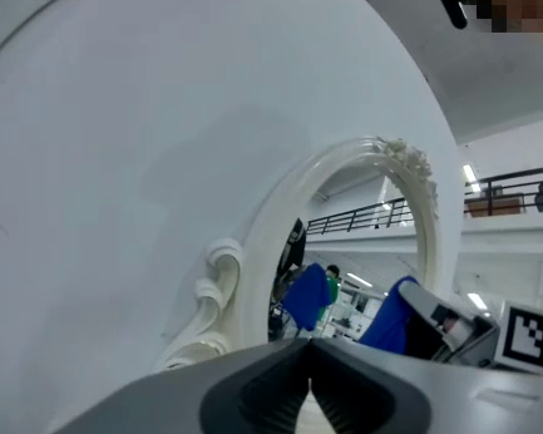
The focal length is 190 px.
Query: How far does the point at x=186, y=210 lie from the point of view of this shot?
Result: 257 millimeters
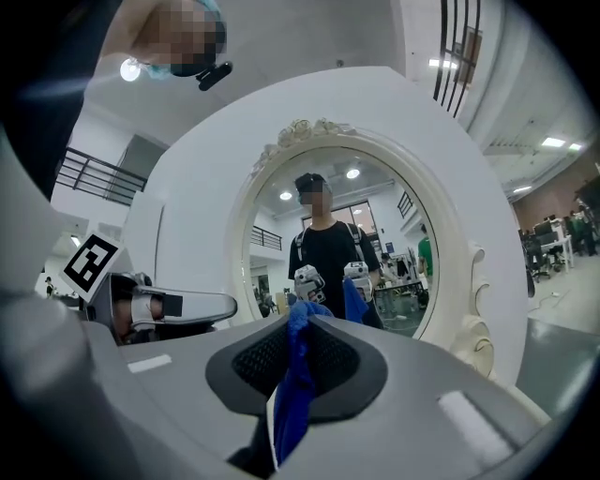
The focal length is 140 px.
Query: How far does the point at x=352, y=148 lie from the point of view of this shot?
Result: 297 millimeters
